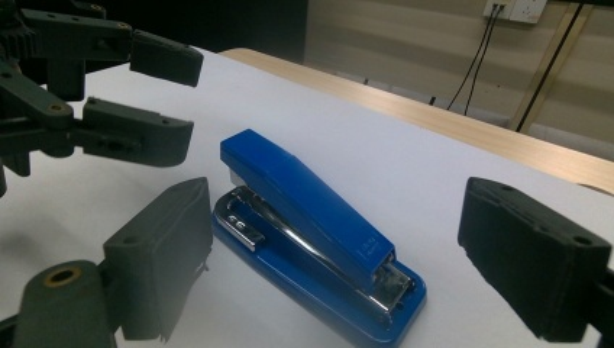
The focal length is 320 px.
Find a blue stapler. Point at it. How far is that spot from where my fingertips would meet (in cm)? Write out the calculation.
Where the fingertips would meet: pixel (331, 191), depth ≈ 11.2 cm
Blue stapler: pixel (278, 219), depth ≈ 18.1 cm
Forward = object depth − fingertip depth = 18.1 − 11.2 = 6.9 cm
Right of the fingertips ≈ -2.5 cm
Down from the fingertips ≈ 2.0 cm
Total distance = √(forward² + right² + down²) = √(6.9² + (-2.5)² + 2.0²) = 7.6 cm
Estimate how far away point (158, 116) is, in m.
0.132
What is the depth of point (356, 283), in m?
0.154
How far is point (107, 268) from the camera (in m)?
0.062
